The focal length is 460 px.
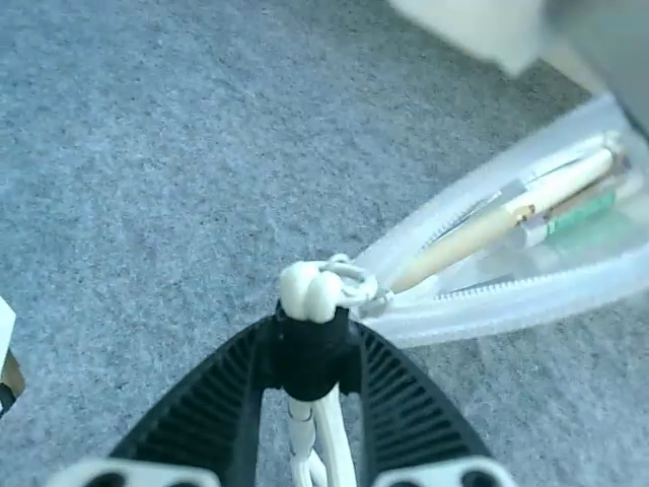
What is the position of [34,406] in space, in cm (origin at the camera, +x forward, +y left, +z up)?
(20.3, 13.4, -7.2)

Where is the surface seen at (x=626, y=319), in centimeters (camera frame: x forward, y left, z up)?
(29.6, -18.7, -4.8)

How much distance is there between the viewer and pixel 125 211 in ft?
0.89

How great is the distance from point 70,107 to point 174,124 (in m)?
0.07

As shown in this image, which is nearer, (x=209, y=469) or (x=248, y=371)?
(x=209, y=469)

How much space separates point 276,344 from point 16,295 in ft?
0.60

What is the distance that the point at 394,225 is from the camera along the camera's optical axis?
0.30 m

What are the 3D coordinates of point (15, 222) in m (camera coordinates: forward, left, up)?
(0.254, 0.178, 0.012)

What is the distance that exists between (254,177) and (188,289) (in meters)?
0.09

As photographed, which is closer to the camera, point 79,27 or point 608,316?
point 608,316

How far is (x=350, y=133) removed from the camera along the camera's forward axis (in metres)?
0.35

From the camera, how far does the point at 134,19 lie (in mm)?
386

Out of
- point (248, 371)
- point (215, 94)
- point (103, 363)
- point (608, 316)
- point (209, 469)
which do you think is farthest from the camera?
point (215, 94)

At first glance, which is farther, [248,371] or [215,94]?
[215,94]

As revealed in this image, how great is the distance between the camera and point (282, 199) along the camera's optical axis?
0.30 meters

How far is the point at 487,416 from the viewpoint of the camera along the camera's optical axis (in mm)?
239

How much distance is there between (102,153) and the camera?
29.5cm

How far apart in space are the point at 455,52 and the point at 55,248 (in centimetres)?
38.8

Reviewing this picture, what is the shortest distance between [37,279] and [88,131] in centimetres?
11.4

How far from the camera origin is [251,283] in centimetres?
26.0

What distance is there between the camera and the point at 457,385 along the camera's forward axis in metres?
0.25

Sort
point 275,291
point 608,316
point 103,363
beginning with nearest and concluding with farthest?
point 103,363, point 275,291, point 608,316

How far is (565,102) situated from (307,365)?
16.84 inches
